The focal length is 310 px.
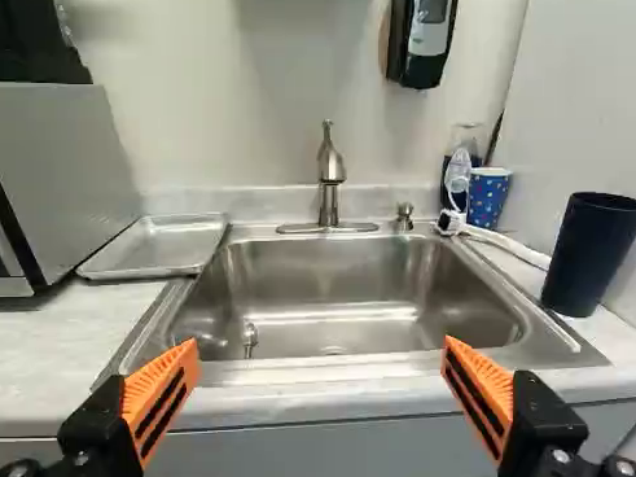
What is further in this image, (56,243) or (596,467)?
(56,243)

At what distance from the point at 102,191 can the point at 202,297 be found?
1.115ft

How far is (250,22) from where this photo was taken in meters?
0.729

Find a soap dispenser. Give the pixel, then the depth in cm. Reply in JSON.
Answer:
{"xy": [424, 18], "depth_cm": 66.6}

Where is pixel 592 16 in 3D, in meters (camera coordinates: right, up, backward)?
(0.449, 0.362, -0.534)

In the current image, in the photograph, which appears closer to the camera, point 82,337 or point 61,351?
point 61,351

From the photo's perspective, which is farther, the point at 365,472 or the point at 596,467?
the point at 365,472

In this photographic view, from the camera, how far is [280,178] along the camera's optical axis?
2.819 ft

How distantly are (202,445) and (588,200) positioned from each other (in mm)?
623

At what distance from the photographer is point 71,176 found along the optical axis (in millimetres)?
582

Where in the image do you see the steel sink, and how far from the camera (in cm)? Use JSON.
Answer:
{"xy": [338, 292], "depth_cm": 79.3}

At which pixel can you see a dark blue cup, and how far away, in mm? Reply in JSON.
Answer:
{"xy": [595, 254], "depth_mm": 414}

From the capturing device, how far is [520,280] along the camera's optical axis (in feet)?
1.825

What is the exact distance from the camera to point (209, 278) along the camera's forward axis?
0.616 m

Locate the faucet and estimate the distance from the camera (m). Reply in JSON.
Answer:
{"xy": [330, 179], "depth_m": 0.719}

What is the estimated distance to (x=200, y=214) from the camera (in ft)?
2.783

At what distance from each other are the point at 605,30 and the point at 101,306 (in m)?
0.913

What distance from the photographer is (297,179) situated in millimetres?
864

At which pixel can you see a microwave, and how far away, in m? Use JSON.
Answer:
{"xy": [48, 186], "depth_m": 0.521}

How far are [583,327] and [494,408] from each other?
447 millimetres

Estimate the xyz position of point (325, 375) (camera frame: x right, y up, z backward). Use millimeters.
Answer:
(9, -165, -356)

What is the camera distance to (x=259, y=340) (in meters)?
0.713

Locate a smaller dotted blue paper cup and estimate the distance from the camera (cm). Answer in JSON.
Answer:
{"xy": [486, 197], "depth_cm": 72.3}
